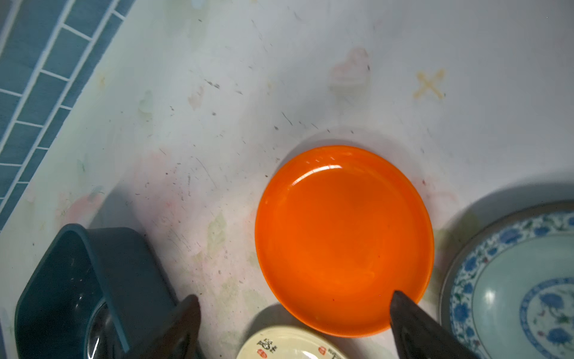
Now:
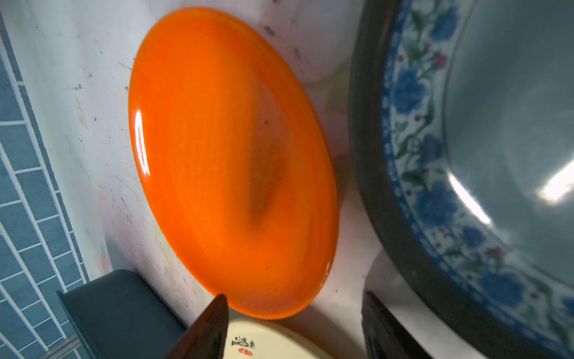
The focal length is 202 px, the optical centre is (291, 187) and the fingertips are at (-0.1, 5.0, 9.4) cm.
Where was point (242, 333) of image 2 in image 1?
[275, 337]
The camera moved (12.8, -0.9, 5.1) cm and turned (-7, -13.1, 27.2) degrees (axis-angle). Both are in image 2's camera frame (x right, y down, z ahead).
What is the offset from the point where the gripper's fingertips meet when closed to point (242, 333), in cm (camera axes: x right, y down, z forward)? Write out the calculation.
In image 1: (275, 337)
Lens distortion: small
Without the rotation = (275, 337) rotated by (7, 13.1, -27.2) degrees = (382, 289)
Parallax in x = 382 - 242 = 140 px
Pixels from centre = 382 - 291 = 91 px
Depth = (focal length * move right - pixels from centre * move ahead) / parallax = (202 * 12.8 - 91 * 5.1) / 140 = (2585.6 - 464.1) / 140 = 2121.5 / 140 = 15.2 cm
Right of the camera ~ -3.7 cm
Down from the camera ~ 10.3 cm
Offset = (right, down, depth) - fingertips = (-3.7, 10.3, 15.2) - (-0.1, 5.0, 9.4) = (-3.6, 5.3, 5.8) cm
Between the fingers? no
